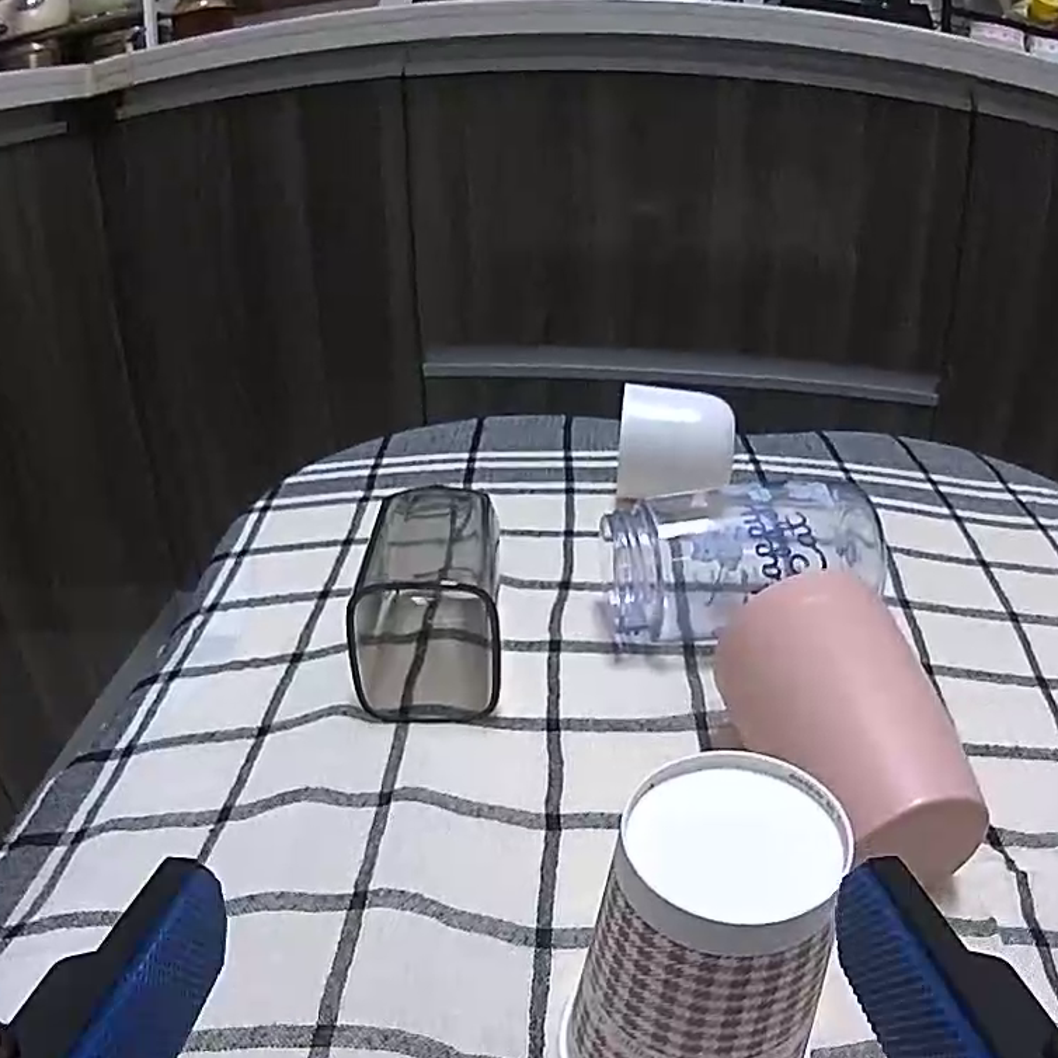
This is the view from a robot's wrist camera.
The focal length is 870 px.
If the camera image is displayed rotated a half-turn, which side, right or left, would the paper cup at pixel [707, 952] be on relative to the smoky square cup at pixel [425, 605]?
[1] right
[2] left
[2] left

In the camera's image, would moving the smoky square cup at pixel [425, 605] straight to the right head it toward the paper cup at pixel [707, 952]?
[1] yes
[2] no
[1] yes

Does the paper cup at pixel [707, 952] miss out on being the more distant of it and the white cup at pixel [672, 442] from the lens?
[1] yes
[2] no
[1] yes

Which side of the pink cup at pixel [852, 719], right or left as the camera sees it, would you poke so that it slides farther from the white cup at pixel [672, 442]?
[1] right
[2] left
[2] left

A robot must reject the incorrect claim about distance to the camera. Which does it reject: the smoky square cup at pixel [425, 605] is nearer or the paper cup at pixel [707, 952] is nearer?
[1] the paper cup is nearer
[2] the smoky square cup is nearer
[2] the smoky square cup is nearer

